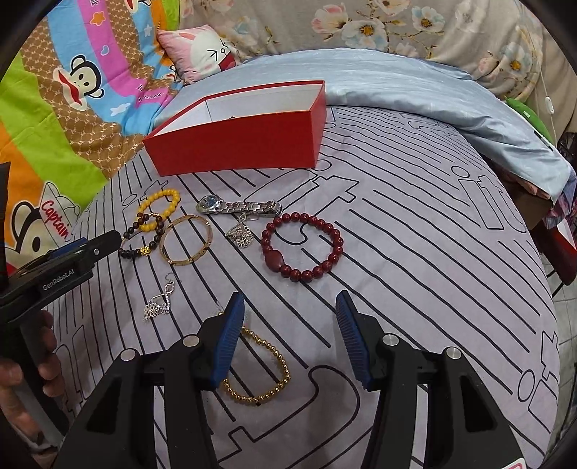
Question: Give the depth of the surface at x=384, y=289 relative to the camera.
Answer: approximately 13.9 cm

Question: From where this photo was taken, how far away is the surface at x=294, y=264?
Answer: approximately 16.2 cm

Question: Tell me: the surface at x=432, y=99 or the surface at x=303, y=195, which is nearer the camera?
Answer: the surface at x=303, y=195

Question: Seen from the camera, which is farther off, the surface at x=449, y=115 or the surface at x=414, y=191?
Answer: the surface at x=449, y=115

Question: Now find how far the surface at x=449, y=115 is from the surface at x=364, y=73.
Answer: approximately 29.2 cm

